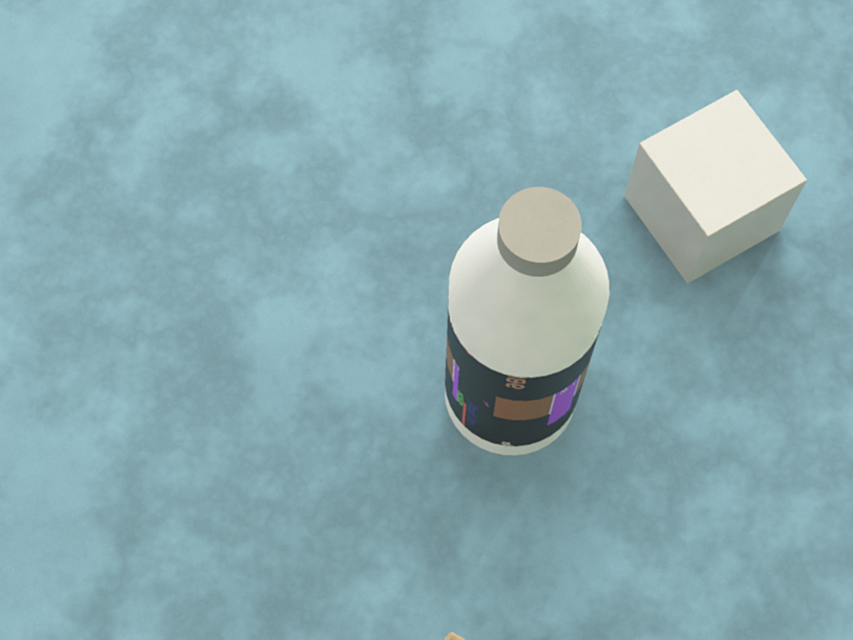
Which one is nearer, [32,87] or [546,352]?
[546,352]

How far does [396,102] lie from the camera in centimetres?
75.3

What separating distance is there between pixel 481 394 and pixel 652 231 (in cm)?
15.9

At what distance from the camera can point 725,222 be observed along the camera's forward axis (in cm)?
66.5

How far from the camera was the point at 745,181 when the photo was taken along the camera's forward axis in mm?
673

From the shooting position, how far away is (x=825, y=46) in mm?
765

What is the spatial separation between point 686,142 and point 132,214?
27.8 cm

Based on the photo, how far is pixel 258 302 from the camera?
2.334ft

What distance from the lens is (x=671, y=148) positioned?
0.68 metres

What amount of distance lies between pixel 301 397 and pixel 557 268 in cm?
21.0

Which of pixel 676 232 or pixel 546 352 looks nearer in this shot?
pixel 546 352

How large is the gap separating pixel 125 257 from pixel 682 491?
296 millimetres

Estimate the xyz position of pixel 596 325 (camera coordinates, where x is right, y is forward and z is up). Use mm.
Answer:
(66, 564, -2)

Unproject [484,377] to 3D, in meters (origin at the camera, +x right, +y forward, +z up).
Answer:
(0.024, 0.592, -0.023)

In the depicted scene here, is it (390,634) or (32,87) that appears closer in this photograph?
(390,634)

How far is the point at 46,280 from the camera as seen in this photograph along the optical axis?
715 mm

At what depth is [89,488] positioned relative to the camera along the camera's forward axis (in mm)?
677
